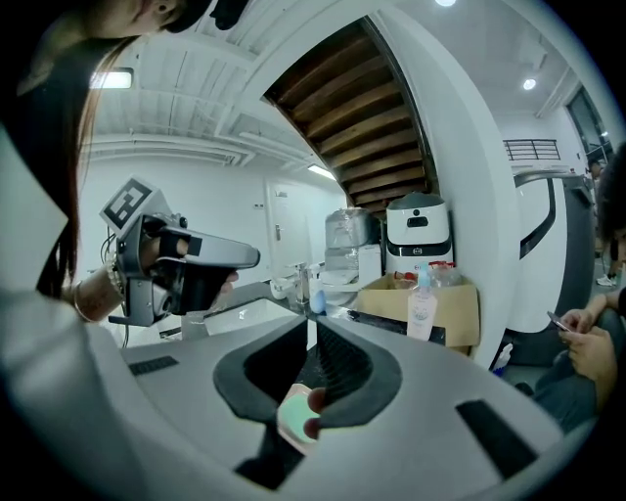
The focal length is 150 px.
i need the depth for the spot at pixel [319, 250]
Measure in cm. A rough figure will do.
375 cm
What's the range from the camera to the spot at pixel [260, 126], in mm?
1752 mm
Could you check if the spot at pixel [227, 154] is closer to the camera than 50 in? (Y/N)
N
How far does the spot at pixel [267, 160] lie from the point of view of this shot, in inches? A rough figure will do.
107 in
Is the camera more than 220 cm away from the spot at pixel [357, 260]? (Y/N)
N
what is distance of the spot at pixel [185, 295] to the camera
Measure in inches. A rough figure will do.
5 in
